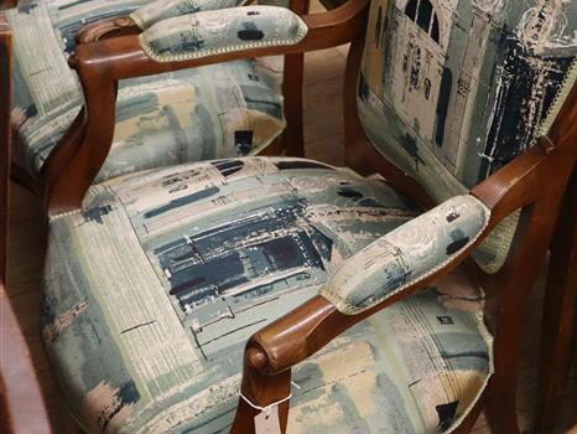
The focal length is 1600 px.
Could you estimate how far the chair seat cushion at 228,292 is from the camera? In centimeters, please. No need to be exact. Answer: 182
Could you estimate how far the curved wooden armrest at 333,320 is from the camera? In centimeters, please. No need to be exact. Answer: 160
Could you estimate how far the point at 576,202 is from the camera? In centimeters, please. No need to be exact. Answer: 193
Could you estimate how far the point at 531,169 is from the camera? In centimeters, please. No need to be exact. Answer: 172
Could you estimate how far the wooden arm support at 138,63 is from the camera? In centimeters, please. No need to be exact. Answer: 195
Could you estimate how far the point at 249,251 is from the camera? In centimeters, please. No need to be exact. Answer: 187
